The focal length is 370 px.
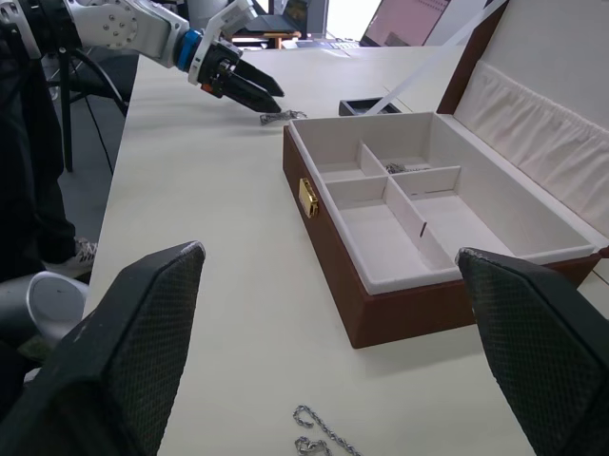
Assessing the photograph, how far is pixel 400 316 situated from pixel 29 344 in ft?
1.226

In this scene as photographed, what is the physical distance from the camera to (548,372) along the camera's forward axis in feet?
0.220

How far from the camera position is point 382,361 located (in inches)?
9.33

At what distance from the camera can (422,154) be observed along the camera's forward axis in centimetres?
42.2

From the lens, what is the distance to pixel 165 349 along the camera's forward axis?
0.073 metres

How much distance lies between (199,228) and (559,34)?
33.6 cm

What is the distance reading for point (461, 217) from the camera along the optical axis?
0.347 metres

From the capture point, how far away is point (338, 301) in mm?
262

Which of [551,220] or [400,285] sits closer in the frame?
[400,285]

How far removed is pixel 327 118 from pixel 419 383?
25.3cm

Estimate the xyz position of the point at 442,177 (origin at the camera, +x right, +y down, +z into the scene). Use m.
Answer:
(0.136, -0.051, 0.363)

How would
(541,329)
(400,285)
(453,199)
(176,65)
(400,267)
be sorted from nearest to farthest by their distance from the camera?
(541,329) < (400,285) < (400,267) < (453,199) < (176,65)

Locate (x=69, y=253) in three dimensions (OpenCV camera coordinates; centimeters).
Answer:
(-75.8, 7.8, 119.4)

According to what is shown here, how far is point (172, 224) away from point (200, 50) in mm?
223

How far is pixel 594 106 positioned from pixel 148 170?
0.396m

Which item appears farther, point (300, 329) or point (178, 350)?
point (300, 329)

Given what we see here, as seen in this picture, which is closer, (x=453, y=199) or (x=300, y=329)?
(x=300, y=329)

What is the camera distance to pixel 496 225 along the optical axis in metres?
0.328

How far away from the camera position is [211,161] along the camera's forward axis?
0.407 metres

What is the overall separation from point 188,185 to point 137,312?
1.072 feet

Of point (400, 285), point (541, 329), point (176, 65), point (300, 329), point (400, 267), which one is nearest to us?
point (541, 329)

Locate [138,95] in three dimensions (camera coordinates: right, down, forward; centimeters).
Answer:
(-23.9, -19.3, 53.1)

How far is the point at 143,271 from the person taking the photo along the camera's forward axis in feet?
0.248
